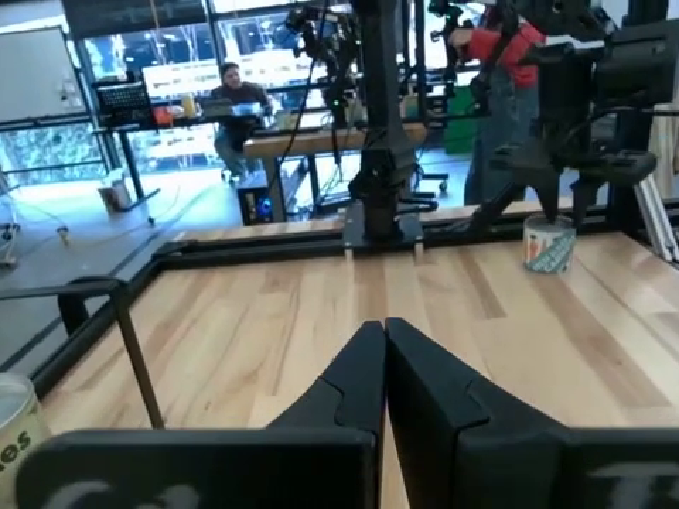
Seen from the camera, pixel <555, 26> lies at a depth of 0.48m.
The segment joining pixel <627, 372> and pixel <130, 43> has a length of 4.19m.
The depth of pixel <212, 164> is 3.94m.
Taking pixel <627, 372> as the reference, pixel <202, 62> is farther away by 3.25m.
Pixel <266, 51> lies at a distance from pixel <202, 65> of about 0.52m.
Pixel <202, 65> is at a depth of 3.64m.
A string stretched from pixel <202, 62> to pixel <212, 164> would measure 0.81m.
